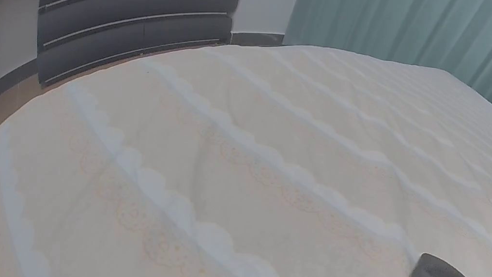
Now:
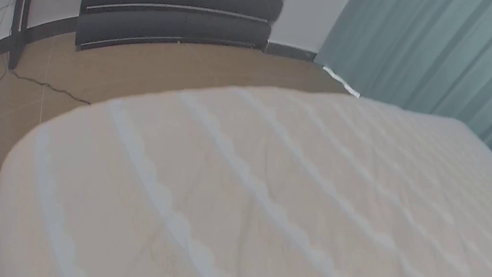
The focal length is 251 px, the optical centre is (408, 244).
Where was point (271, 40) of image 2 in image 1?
[234, 31]
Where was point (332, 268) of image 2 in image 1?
[313, 181]
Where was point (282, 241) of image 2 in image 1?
[249, 159]
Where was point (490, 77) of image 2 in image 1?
[466, 23]
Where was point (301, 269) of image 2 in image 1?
[274, 183]
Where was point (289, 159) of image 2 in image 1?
[256, 92]
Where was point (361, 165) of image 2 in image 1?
[339, 96]
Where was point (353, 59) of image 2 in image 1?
[321, 33]
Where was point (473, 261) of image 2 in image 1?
[482, 181]
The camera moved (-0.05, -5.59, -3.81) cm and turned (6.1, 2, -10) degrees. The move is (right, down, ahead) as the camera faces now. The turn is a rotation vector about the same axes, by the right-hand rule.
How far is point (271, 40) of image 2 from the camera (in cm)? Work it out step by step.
Same point in image 1: (234, 31)
Lens distortion: too large to triangulate
Depth by eye ≈ 125.4 cm
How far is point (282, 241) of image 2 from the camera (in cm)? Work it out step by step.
Same point in image 1: (249, 159)
Lens distortion: too large to triangulate
Depth by eye ≈ 18.3 cm
